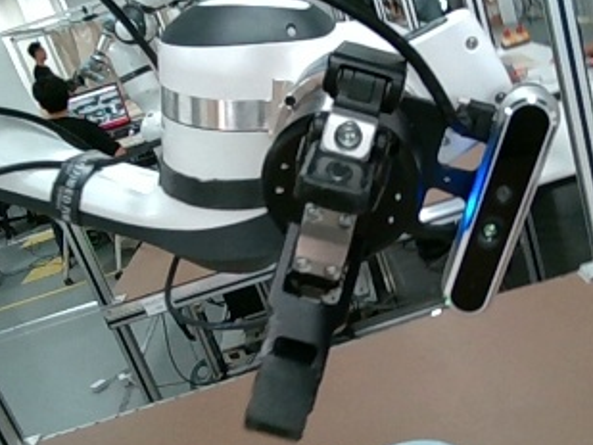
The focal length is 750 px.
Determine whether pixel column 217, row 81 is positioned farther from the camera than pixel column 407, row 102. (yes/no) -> yes
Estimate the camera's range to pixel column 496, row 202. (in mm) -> Roughly 315 millimetres from the viewpoint.
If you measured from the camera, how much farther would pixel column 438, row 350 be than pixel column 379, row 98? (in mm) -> Something like 953 millimetres.
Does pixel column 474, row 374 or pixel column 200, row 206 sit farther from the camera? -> My answer is pixel column 474, row 374.
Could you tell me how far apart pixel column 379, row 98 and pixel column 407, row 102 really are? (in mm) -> I'd say 26 millimetres.
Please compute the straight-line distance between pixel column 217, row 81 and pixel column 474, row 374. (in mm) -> ~871 millimetres
